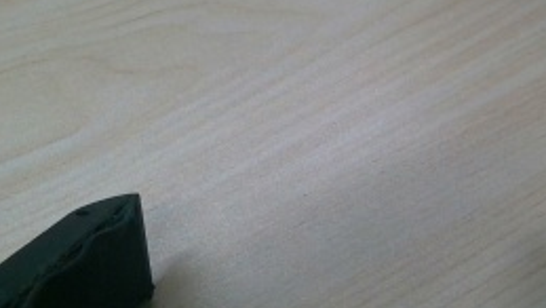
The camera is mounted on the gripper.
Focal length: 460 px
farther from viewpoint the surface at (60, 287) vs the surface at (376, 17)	surface at (376, 17)
